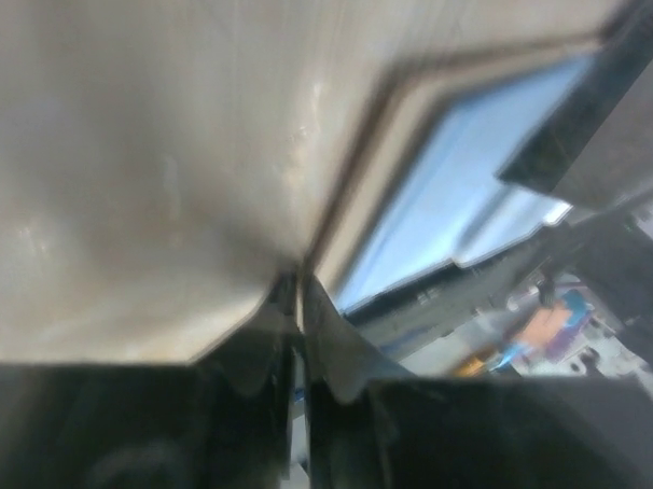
the dark slab near column 586, row 113 offset from the jaw tips along pointing direction: 0.043 metres.
the dark slab near column 586, row 113 horizontal offset from tool tip: 0.094 metres right.
